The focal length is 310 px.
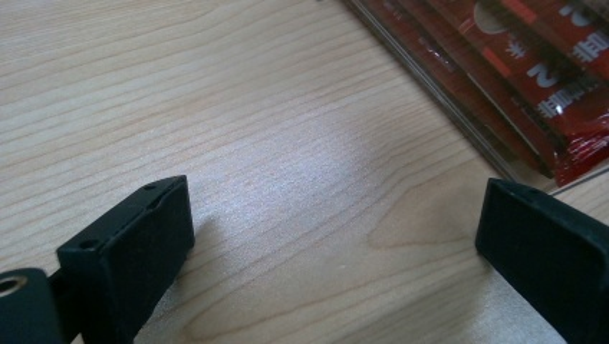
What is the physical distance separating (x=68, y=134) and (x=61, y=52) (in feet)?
0.149

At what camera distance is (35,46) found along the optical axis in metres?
0.134

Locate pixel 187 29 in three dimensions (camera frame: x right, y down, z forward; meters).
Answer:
(-0.053, -0.064, 0.139)

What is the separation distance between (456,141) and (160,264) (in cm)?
10.4

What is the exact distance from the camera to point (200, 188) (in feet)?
0.344

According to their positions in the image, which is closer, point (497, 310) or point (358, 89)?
point (497, 310)

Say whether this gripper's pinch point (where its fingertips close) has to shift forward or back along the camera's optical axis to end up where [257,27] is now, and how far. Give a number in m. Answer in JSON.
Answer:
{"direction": "forward", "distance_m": 0.026}

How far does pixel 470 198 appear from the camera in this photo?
10.4cm

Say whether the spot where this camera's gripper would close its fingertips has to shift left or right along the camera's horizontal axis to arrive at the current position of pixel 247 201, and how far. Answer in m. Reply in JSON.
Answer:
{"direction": "left", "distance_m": 0.028}

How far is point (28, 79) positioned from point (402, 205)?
154 mm

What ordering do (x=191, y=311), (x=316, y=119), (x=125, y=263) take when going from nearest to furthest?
(x=125, y=263), (x=191, y=311), (x=316, y=119)

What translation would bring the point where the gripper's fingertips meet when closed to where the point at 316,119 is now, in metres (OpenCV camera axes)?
(-0.005, -0.027, 0.004)

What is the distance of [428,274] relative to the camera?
9.3cm

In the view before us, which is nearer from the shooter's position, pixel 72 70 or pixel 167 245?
pixel 167 245

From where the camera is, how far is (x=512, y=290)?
0.091 m

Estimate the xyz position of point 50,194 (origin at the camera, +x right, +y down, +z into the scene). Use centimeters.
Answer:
(-8.5, 0.7, 10.3)

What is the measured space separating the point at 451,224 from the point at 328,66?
77 millimetres

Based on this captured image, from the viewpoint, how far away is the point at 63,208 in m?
0.101

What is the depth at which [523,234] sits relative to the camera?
0.071m

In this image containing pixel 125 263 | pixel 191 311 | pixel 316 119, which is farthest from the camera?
pixel 316 119

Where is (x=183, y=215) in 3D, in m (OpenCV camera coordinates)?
(-0.032, 0.011, 0.081)

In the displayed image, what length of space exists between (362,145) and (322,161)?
0.053 ft

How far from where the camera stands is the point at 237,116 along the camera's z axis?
118mm

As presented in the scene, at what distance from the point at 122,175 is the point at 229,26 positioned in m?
0.080

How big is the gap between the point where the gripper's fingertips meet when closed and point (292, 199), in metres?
0.017

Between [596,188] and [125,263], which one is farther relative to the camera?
[596,188]

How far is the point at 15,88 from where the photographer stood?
0.123 m
